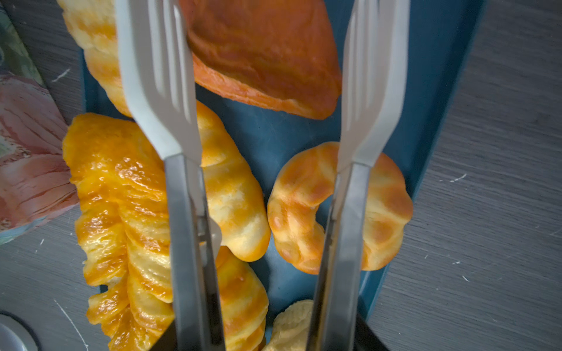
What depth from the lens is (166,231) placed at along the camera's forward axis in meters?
0.153

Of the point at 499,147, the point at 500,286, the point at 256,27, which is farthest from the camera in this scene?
the point at 500,286

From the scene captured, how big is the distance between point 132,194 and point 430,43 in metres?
0.229

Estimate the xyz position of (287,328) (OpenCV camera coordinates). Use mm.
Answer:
(17, 122, 171)

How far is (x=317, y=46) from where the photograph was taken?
0.109 m

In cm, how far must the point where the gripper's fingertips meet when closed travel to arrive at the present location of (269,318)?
13.2

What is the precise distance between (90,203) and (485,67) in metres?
0.304

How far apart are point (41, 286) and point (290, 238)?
317 mm

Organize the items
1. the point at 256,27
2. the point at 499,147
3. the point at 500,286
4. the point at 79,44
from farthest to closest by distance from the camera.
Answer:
the point at 500,286 > the point at 499,147 > the point at 79,44 > the point at 256,27

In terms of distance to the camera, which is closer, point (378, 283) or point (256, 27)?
point (256, 27)

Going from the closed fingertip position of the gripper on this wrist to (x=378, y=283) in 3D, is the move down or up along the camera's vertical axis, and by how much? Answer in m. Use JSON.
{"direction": "down", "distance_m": 0.035}

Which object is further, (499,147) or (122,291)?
(122,291)

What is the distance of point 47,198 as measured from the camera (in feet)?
0.498

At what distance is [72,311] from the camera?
0.242m

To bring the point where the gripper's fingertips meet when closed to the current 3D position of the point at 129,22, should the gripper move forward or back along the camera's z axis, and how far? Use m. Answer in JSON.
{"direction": "back", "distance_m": 0.039}

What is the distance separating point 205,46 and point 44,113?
0.542 feet

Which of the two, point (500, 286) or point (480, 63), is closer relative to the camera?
point (480, 63)

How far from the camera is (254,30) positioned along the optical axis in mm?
103

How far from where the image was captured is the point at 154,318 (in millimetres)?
166

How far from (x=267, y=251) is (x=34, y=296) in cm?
30.6

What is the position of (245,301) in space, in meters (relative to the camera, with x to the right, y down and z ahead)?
(-0.018, 0.091, 0.155)

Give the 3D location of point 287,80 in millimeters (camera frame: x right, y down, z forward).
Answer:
(11, -54, 116)

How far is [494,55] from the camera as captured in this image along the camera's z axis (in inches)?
5.24

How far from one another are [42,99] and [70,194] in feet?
0.260

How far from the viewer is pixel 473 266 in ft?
0.559

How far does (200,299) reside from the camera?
0.056m

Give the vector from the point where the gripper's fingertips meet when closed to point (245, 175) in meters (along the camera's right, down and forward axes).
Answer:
(-0.016, -0.051, 0.052)
